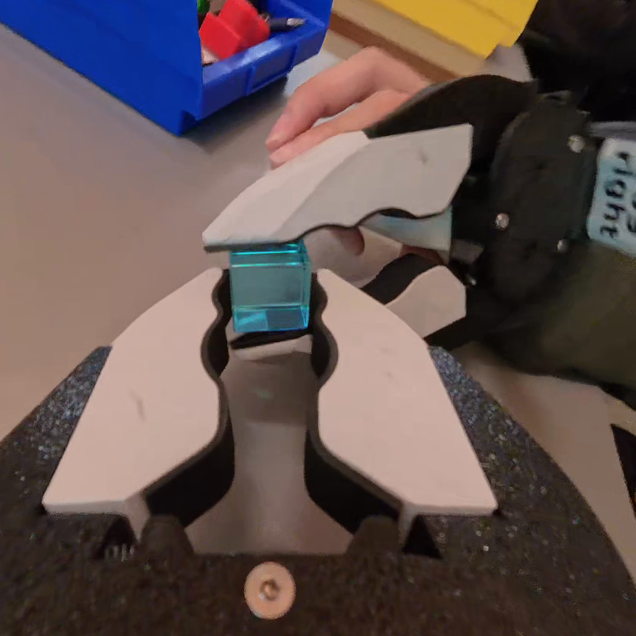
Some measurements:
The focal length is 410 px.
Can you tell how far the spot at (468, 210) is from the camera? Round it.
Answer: ~16 centimetres
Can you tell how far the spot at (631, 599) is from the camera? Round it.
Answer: ~6 centimetres
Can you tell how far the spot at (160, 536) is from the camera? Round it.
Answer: ~6 centimetres
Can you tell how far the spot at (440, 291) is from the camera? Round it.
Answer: ~16 centimetres
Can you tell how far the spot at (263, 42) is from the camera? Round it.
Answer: ~31 centimetres
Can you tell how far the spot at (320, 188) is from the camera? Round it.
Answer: ~12 centimetres
